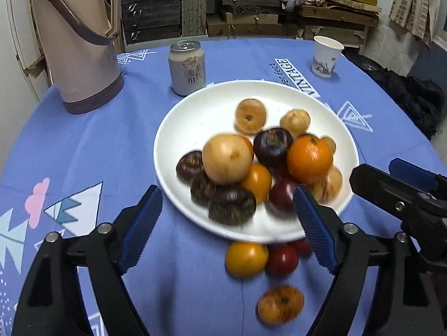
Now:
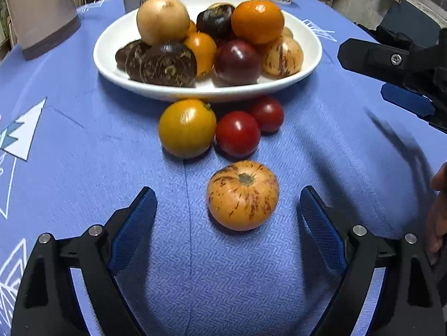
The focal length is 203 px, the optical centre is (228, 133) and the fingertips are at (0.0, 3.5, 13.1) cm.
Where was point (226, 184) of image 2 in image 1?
[273, 304]
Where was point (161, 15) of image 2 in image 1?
[228, 166]
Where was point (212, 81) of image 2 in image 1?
[265, 206]
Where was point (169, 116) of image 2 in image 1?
[235, 257]
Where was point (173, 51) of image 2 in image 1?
[238, 198]
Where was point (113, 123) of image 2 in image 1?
[181, 236]
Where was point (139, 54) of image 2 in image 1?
[204, 185]
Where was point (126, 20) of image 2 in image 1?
[180, 112]
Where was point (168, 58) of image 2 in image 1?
[234, 205]
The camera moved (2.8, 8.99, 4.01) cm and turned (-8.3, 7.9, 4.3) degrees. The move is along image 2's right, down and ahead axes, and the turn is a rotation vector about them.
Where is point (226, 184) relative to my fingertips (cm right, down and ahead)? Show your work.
In image 1: (273, 304)
Lens distortion: too large to triangulate
Depth by eye ≈ 9.8 cm
Right of the camera = (x − centre x) × depth / focal length = (226 − 228) × 9.8 / 203 = -0.1 cm
Down from the camera = (y − centre y) × depth / focal length = (184 − 133) × 9.8 / 203 = 2.5 cm
Offset = (right, down, depth) − fingertips = (-0.1, 2.5, 9.8) − (0.0, 3.5, 13.1) = (-0.1, -1.0, -3.3) cm
Between the fingers? no
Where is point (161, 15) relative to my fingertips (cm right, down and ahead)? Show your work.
In image 1: (228, 166)
Lens distortion: too large to triangulate
Depth by eye ≈ 12.5 cm
Right of the camera ≈ -4.9 cm
Down from the camera ≈ -8.7 cm
Offset = (right, down, depth) − fingertips = (-4.9, -8.7, 12.5) − (0.0, 3.5, 13.1) = (-4.9, -12.2, -0.6) cm
Between the fingers? no
